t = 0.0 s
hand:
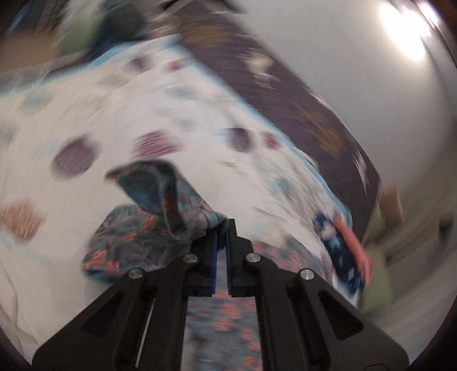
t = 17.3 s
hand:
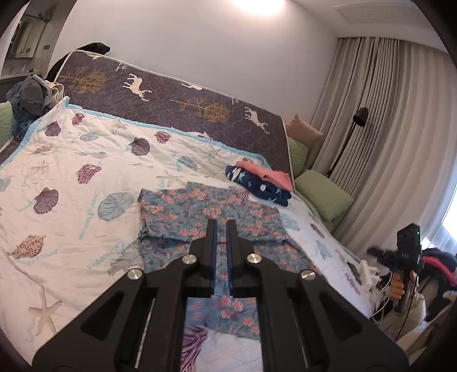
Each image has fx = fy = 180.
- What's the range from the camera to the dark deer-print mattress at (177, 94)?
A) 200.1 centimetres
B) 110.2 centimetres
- B
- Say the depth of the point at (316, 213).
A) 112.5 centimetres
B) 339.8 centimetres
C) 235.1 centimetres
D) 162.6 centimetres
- A
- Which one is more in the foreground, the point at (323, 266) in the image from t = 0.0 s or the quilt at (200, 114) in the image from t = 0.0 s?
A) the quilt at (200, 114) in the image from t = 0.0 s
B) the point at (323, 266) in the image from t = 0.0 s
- B
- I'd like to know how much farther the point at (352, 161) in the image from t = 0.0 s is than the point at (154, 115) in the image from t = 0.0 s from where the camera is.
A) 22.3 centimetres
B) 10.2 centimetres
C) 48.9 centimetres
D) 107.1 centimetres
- C
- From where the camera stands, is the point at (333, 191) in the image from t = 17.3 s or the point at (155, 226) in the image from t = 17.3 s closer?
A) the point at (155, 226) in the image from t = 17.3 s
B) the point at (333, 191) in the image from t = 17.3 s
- A
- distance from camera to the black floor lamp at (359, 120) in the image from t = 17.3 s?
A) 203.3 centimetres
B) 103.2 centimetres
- B
